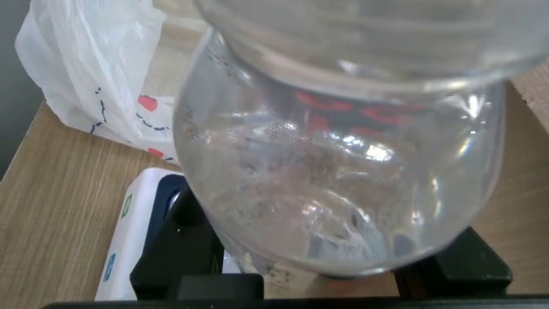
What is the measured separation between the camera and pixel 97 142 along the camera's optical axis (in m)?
0.258

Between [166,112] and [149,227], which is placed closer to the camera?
[149,227]

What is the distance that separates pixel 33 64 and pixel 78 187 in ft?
0.367

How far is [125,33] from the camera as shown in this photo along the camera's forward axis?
0.712ft

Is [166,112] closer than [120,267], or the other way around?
[120,267]

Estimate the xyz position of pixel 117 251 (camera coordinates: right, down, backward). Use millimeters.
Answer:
(-111, 70, -197)

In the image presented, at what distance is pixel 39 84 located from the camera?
235 millimetres

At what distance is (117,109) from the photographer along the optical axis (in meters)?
0.189

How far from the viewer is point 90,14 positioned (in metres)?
0.200

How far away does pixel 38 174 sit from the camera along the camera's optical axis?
0.218 meters

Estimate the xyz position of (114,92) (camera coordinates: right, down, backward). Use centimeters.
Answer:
(-10.7, -4.1, -18.7)

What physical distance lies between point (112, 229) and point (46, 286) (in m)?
0.055

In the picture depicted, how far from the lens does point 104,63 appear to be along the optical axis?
0.189 metres

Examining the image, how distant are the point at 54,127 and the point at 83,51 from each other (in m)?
0.093

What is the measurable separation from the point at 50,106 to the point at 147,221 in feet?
0.459

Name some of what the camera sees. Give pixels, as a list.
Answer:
- bottle (343, 172)

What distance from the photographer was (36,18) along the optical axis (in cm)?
24.0
